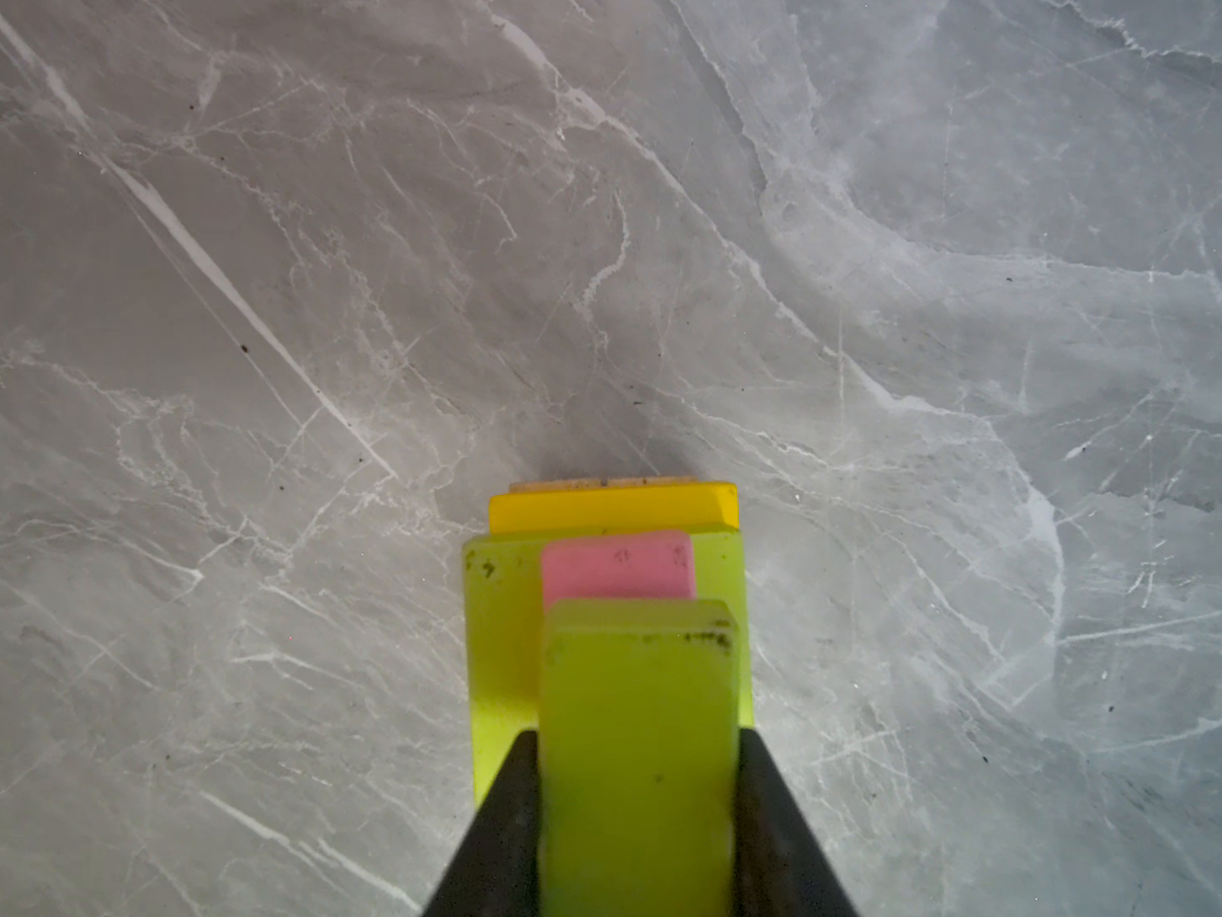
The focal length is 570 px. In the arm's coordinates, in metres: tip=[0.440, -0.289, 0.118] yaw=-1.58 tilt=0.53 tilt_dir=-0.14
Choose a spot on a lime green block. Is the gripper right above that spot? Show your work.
Lime green block: pixel (638, 662)
Going straight down, the gripper lands at: (633, 767)
Gap right in the image ≈ 0.000 m
Gap up in the image ≈ 0.019 m
Image right, in the arm's axes = (cos(yaw), sin(yaw)) = (cos(-1.58), sin(-1.58)) = (-0.009, -1.000)
Image up, in the arm's axes = (-sin(yaw), cos(yaw)) = (1.000, -0.009)
Move = gap right × image right + gap up × image up = 0.000 × (-0.009, -1.000) + 0.019 × (1.000, -0.009) = (0.019, 0.000) m
New position = tip + move = (0.440, -0.289) + (0.019, 0.000) = (0.459, -0.289) m
Distance to move = √(0.019² + 0.000²) = 0.019 m
Lined up (within 0.02 m)? 0.019 < 0.02, so yes
